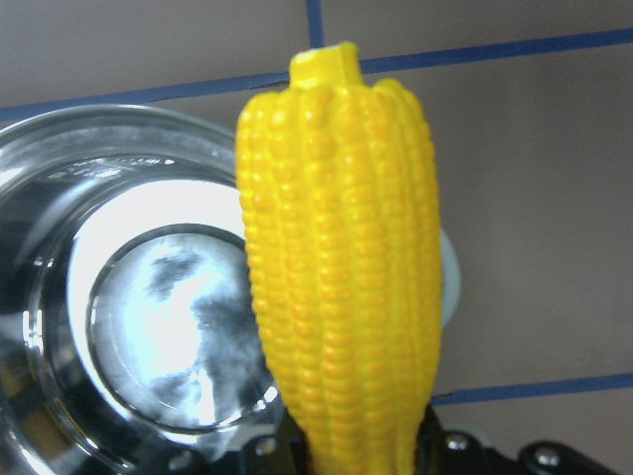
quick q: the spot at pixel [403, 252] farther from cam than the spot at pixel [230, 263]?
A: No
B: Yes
A
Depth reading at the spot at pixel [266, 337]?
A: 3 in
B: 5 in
B
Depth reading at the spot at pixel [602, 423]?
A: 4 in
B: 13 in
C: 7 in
B
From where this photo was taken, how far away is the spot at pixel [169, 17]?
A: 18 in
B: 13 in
B
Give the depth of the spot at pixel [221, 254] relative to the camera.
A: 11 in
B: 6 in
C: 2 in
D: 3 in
A
